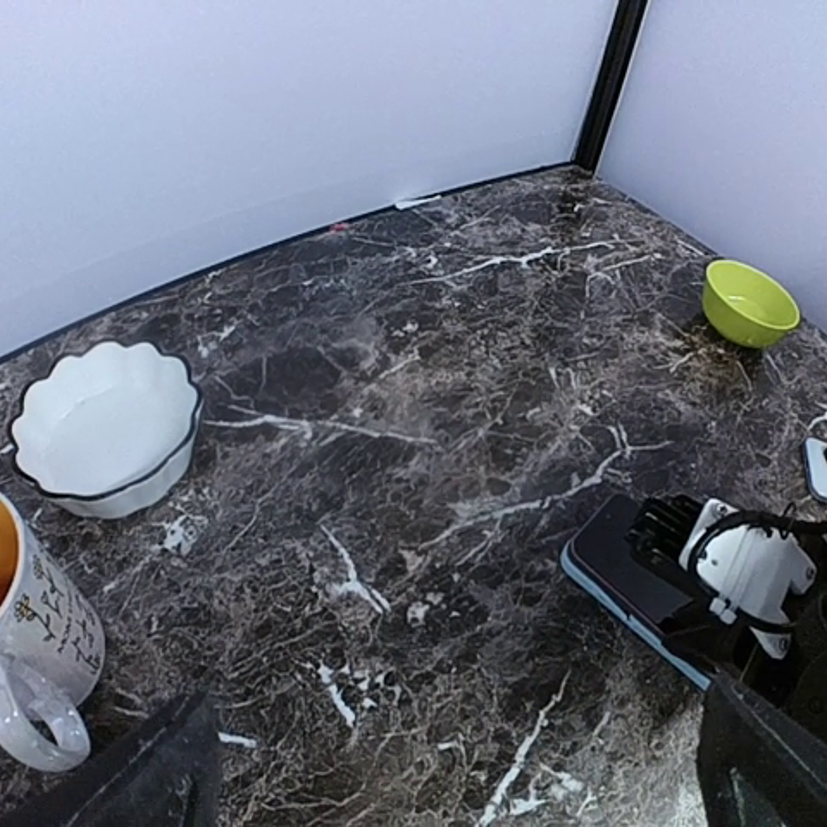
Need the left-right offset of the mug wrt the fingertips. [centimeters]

left 18.4 cm

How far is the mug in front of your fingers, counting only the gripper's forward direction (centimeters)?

6.9 cm

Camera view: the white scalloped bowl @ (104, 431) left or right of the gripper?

left

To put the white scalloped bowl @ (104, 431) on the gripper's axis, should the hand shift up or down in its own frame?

down

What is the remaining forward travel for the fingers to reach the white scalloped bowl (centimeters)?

27.3 cm

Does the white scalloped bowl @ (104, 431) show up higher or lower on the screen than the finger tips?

higher

